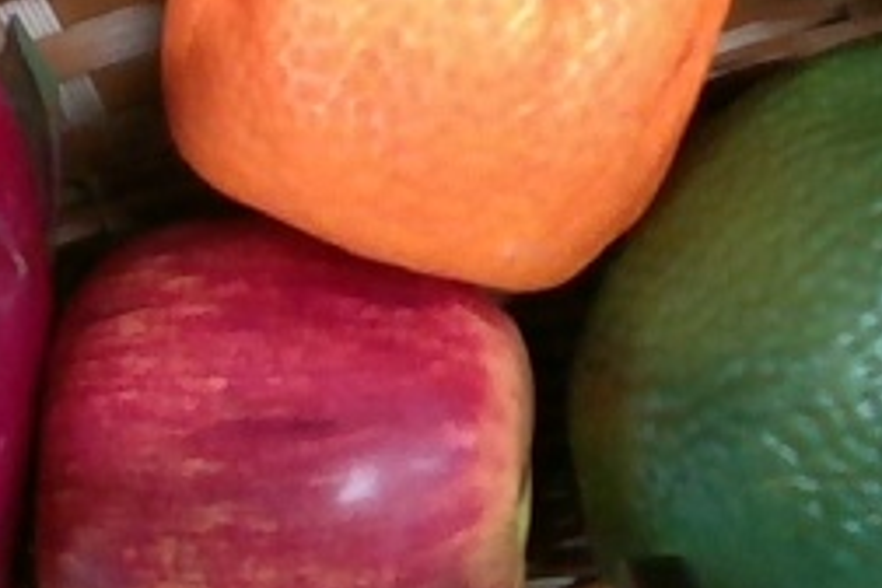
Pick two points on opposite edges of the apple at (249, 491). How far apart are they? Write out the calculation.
True size ≈ 5.9 cm
Endpoints: (41, 479), (527, 508)
Size in the image = sqrt((527 - 41)^2 + (508 - 479)^2) = 487 px
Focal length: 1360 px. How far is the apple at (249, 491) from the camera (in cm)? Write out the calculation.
Distance from the camera = focal length * true size / size in the image = 1360 * 5.9 / 487 = 16.5 cm
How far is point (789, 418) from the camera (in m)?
0.15
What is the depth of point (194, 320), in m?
0.17
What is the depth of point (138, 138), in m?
0.22
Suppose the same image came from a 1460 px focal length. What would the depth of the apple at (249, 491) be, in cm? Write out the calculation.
Distance from the camera = focal length * true size / size in the image = 1460 * 5.9 / 487 = 17.7 cm
